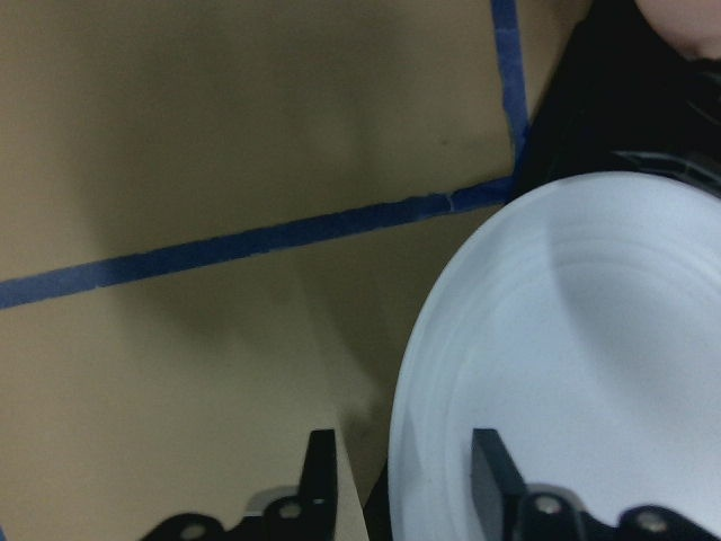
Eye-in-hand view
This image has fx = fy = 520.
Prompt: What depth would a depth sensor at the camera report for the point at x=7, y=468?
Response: 7.8 inches

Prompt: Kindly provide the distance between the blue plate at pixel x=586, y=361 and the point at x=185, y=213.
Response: 6.6 inches

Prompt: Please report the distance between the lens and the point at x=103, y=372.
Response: 7.7 inches

